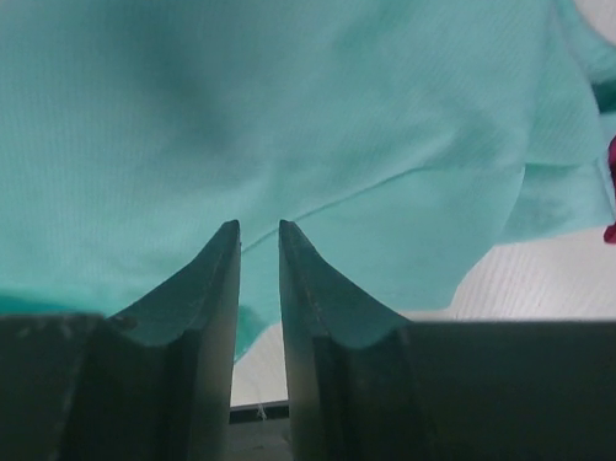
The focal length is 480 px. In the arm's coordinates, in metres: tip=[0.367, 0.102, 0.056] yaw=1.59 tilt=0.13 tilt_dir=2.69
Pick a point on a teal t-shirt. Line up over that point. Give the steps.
Teal t-shirt: pixel (357, 57)
Spot straight below the gripper: (251, 160)
Offset right in the picture ~ 0.033 m
Offset up in the picture ~ 0.039 m
Picture right, in the arm's axes = (cos(yaw), sin(yaw)) = (cos(1.59), sin(1.59)) = (-0.019, 1.000)
Picture up, in the arm's axes = (-sin(yaw), cos(yaw)) = (-1.000, -0.019)
Move = offset right * picture right + offset up * picture up = 0.033 * (-0.019, 1.000) + 0.039 * (-1.000, -0.019) = (-0.040, 0.032) m
Goal = tip + move = (0.367, 0.102) + (-0.040, 0.032) = (0.327, 0.134) m
Distance to move = sqrt((-0.040)**2 + 0.032**2) = 0.051 m
Lined up already (within 0.02 m)? 0.051 >= 0.02, so no
